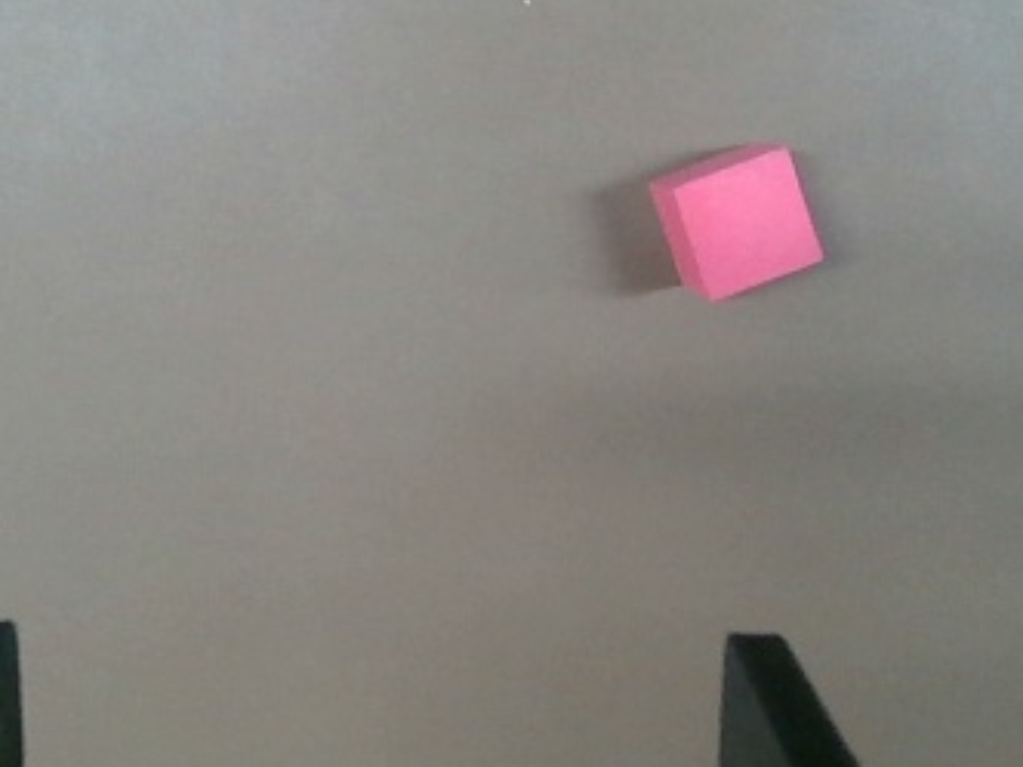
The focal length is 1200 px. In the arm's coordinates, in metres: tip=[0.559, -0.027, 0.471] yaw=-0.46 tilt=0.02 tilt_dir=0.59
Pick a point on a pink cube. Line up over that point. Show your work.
Pink cube: pixel (734, 207)
Going straight down, the gripper lands at: (420, 306)
Error right in the image: about 0.153 m
Error up in the image: about 0.052 m
Image right, in the arm's axes = (cos(yaw), sin(yaw)) = (cos(-0.46), sin(-0.46)) = (0.896, -0.444)
Image up, in the arm's axes = (-sin(yaw), cos(yaw)) = (0.444, 0.896)
Move = error right * image right + error up * image up = 0.153 * (0.896, -0.444) + 0.052 * (0.444, 0.896) = (0.160, -0.021) m
Target = tip + move = (0.559, -0.027) + (0.160, -0.021) = (0.719, -0.048) m
Length of the move = sqrt(0.160^2 + (-0.021)^2) = 0.161 m
Lined up before moving (within 0.02 m)? 0.161 >= 0.02, so no
